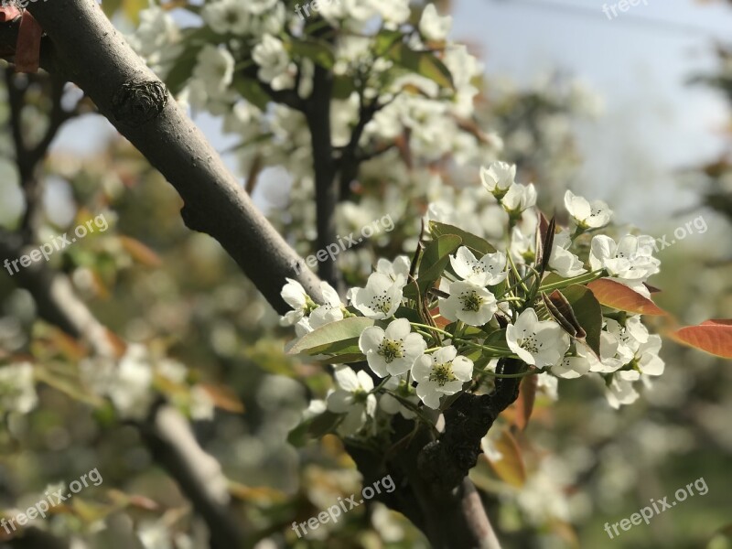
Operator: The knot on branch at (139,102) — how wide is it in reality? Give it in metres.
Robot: The knot on branch at (139,102): about 0.02 meters.
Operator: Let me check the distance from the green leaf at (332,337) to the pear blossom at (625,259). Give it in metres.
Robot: Around 0.15 meters, point to point.
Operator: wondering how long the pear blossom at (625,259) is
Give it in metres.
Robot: Roughly 0.04 meters.
